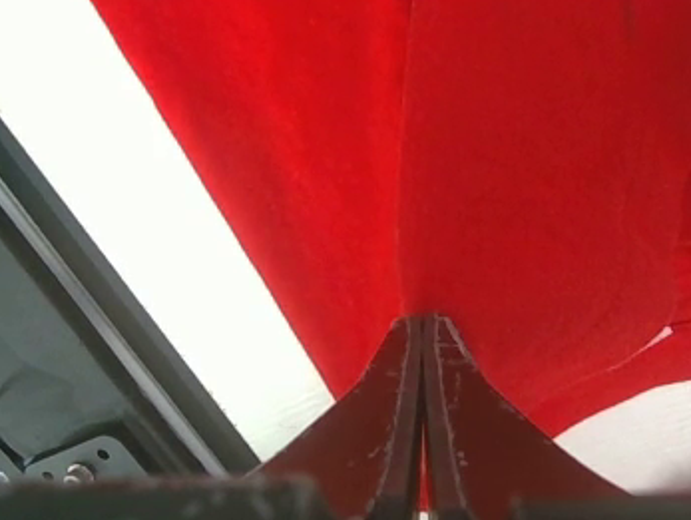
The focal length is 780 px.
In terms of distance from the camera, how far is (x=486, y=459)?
0.292 feet

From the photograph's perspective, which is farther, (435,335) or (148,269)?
(148,269)

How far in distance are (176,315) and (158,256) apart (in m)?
0.028

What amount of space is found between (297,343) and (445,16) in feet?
0.476

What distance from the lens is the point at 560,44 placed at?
22.8 cm

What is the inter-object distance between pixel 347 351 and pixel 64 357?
134mm

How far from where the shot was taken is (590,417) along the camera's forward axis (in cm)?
29.9

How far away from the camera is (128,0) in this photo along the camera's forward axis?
26.7cm

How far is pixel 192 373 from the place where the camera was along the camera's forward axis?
1.118ft

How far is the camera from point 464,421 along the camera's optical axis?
0.334 feet

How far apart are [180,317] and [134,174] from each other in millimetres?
63

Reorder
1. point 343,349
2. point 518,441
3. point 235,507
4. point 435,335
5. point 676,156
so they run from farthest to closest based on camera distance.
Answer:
point 343,349, point 676,156, point 435,335, point 518,441, point 235,507

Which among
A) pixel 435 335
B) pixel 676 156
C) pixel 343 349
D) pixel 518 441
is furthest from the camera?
pixel 343 349

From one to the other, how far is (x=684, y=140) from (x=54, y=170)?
233 mm

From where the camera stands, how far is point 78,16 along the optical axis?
28.1 cm

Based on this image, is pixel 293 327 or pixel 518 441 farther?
pixel 293 327

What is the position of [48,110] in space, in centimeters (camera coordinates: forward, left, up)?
(30.2, 11.1, 5.6)

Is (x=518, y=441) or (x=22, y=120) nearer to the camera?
(x=518, y=441)

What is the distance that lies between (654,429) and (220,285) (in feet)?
0.589

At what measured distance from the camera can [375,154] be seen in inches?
10.49

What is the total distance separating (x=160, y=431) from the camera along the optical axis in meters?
0.359

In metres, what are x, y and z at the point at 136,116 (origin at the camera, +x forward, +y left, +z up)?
(0.292, 0.076, 0.052)

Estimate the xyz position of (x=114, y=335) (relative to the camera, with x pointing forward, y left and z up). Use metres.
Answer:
(0.343, 0.099, -0.033)
